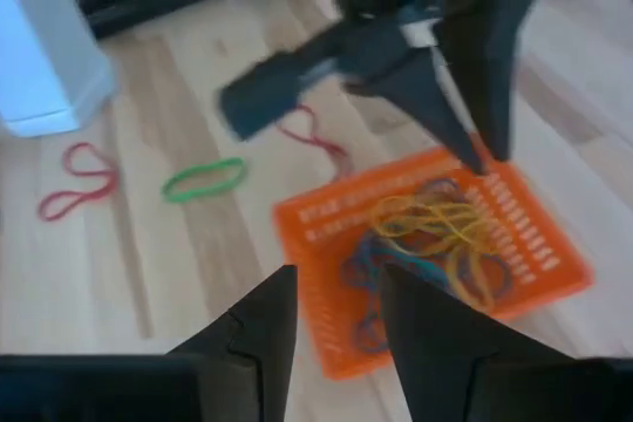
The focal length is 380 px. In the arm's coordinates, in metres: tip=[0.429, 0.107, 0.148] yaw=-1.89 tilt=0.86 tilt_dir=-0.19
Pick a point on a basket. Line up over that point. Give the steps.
Basket: pixel (321, 217)
Going straight down, the gripper lands at: (355, 356)
Error right in the picture ≈ -0.018 m
Error up in the picture ≈ 0.089 m
Picture right, in the arm's axes = (cos(yaw), sin(yaw)) = (cos(-1.89), sin(-1.89)) = (-0.314, -0.949)
Picture up, in the arm's axes = (-sin(yaw), cos(yaw)) = (0.949, -0.314)
Move = error right * picture right + error up * picture up = -0.018 * (-0.314, -0.949) + 0.089 * (0.949, -0.314) = (0.090, -0.011) m
Goal = tip + move = (0.429, 0.107) + (0.090, -0.011) = (0.519, 0.096) m
Distance to move = sqrt(0.090^2 + (-0.011)^2) = 0.091 m
Already lined up (within 0.02 m)? 0.091 >= 0.02, so no
